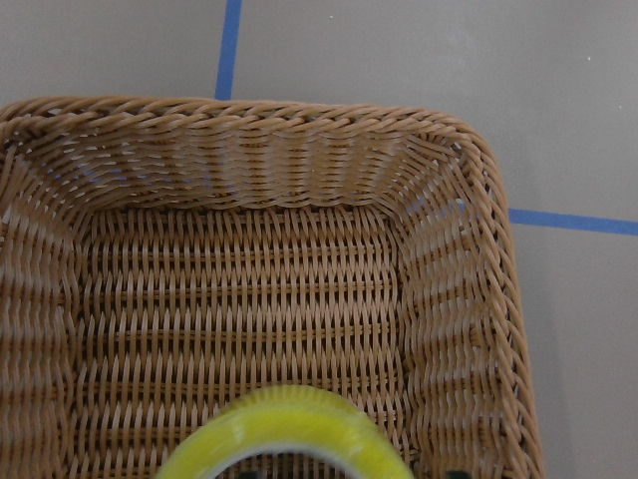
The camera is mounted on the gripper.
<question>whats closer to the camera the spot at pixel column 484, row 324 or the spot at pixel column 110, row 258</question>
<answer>The spot at pixel column 484, row 324.</answer>
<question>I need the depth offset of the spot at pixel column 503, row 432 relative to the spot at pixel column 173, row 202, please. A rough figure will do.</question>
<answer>Approximately -5cm.</answer>
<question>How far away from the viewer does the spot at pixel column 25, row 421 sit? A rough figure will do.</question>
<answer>Approximately 20cm.</answer>
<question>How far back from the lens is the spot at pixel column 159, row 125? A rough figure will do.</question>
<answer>Approximately 21cm.</answer>
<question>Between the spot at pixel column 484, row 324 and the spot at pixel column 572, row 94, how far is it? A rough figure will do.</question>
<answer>Approximately 22cm.</answer>
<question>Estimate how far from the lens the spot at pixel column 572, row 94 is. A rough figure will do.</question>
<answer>Approximately 34cm.</answer>
